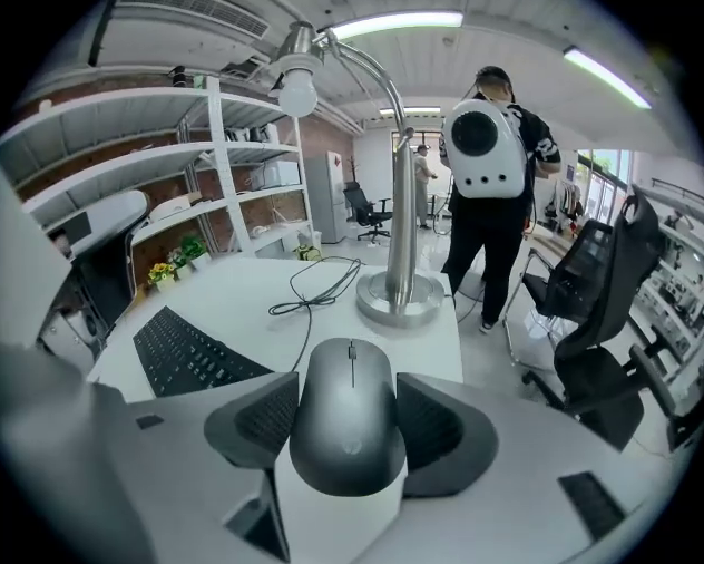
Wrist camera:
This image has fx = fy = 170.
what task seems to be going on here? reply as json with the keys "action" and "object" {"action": "holding or moving with a gripper", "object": "computer mouse"}
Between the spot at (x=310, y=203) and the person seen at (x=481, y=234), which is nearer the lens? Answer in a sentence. Of the spot at (x=310, y=203) and the person seen at (x=481, y=234), the one nearer the lens is the person seen at (x=481, y=234).
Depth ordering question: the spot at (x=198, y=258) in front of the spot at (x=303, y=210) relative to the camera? Yep
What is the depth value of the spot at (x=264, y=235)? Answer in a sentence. From the viewpoint of this photo, the spot at (x=264, y=235) is 5 feet away.
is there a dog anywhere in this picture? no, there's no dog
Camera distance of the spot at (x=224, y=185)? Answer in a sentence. Along the camera's viewing axis, the spot at (x=224, y=185) is 3 feet out.
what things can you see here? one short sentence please there's a mouse in a gripper, a keyboard, a metal desk lamp, a black cable, potted plants, white shelves, office chairs and a couple of people.
